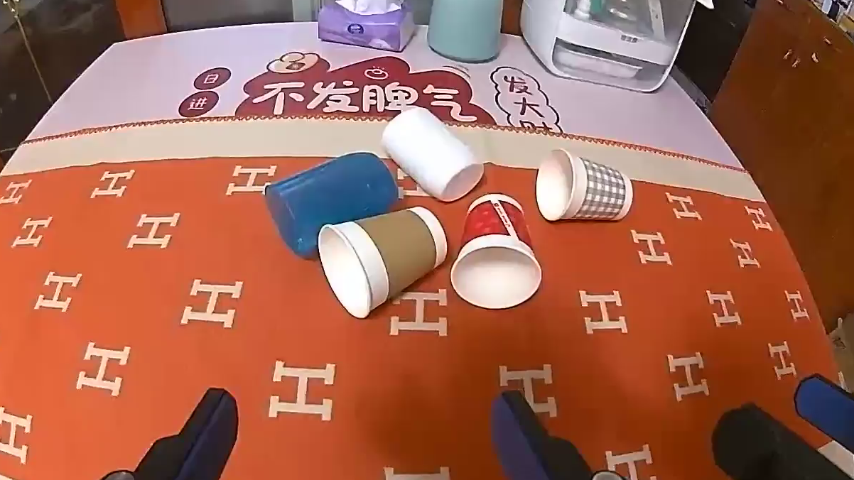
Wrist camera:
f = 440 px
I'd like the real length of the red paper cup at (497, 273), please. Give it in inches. Around 3.7 inches.
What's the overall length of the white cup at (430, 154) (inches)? Around 4.1 inches.
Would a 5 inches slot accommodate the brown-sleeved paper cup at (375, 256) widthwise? Yes.
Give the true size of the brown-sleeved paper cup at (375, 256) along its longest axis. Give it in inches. Around 4.0 inches.
